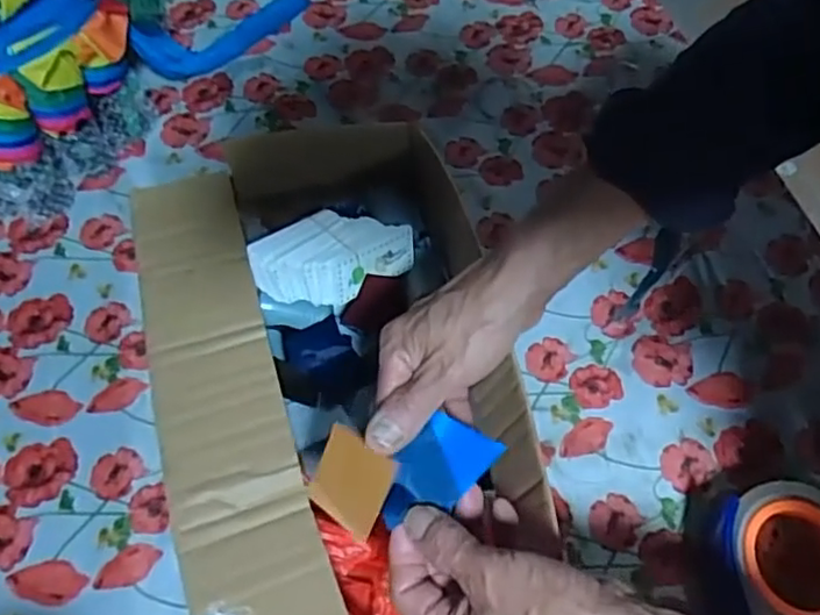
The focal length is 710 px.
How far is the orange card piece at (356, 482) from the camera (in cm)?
39.7
